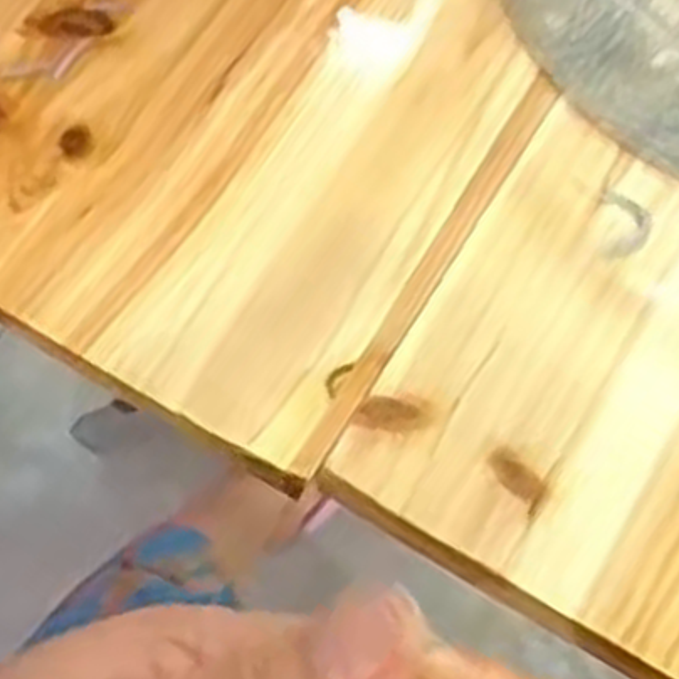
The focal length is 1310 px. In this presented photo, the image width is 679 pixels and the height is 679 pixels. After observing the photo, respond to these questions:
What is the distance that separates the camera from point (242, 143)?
369mm

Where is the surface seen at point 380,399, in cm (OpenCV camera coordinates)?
(1.1, 1.5, 33.7)

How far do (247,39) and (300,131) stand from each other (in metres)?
0.034

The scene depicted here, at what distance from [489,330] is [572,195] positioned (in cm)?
5.0

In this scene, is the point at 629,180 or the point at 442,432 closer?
the point at 442,432

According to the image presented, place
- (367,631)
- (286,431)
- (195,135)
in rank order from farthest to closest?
(195,135) → (286,431) → (367,631)

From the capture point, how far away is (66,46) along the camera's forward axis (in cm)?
37.8

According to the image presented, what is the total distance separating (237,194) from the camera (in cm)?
36.1

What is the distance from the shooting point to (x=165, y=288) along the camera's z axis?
1.134ft

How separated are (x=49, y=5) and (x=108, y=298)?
97 millimetres

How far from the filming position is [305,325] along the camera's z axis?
1.130 feet

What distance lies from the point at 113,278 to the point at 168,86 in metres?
0.063

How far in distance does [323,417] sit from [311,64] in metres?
0.111

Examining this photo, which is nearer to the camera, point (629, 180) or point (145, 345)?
point (145, 345)

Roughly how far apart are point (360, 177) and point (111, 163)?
6.9cm

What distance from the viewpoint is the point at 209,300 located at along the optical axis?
345 mm

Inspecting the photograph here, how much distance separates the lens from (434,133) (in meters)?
0.376

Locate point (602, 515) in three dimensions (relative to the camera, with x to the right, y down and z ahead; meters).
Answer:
(0.066, 0.044, 0.327)

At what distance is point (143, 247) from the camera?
0.350 m

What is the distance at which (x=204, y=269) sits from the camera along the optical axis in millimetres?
349

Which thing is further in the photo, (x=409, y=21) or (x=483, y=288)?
(x=409, y=21)

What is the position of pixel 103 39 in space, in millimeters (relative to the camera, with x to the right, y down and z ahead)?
(-68, -86, 380)

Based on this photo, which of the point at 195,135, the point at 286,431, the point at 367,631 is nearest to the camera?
the point at 367,631
